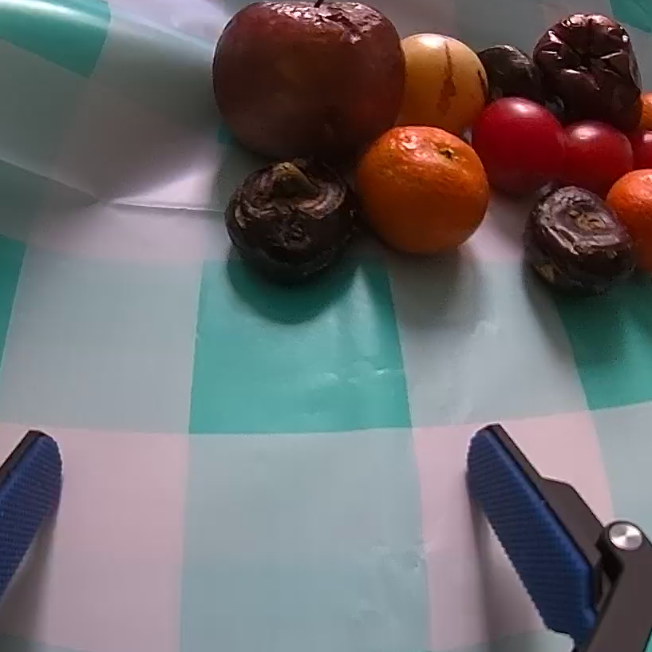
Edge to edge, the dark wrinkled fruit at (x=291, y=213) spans 3.7 centimeters.
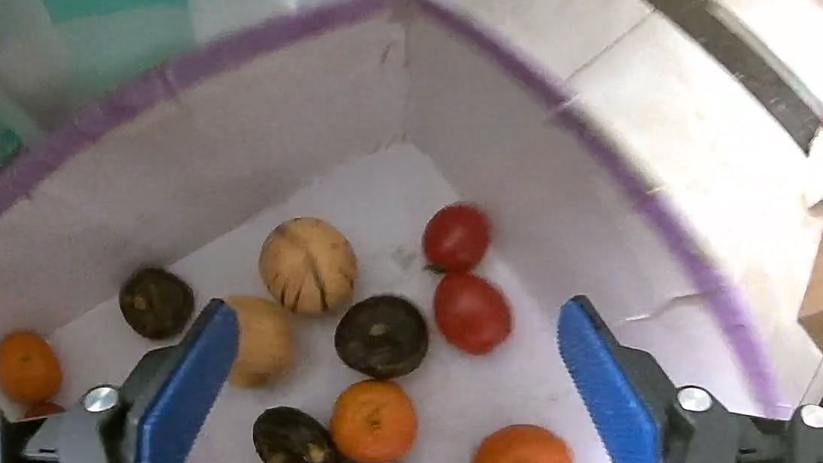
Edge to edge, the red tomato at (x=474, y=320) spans 3.2 centimeters.
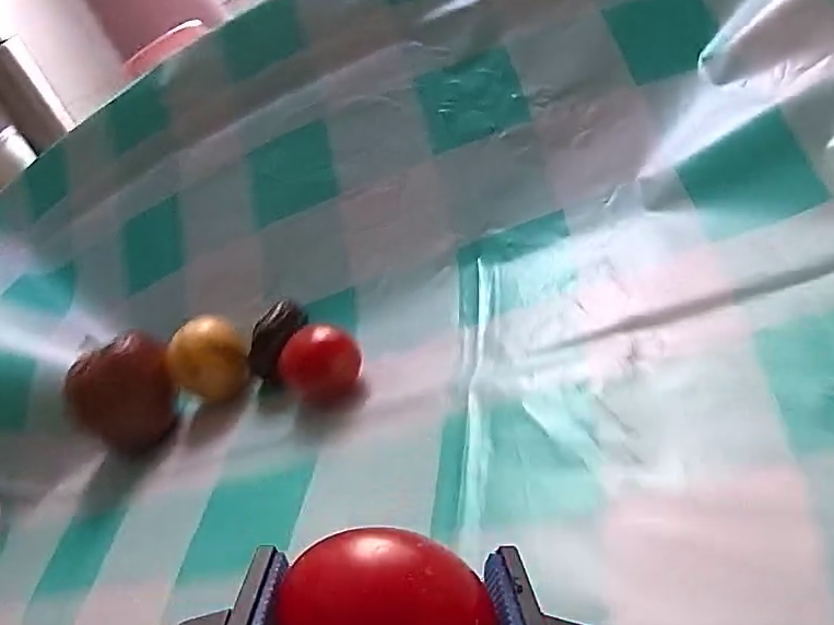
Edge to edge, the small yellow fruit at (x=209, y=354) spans 4.5 centimeters.
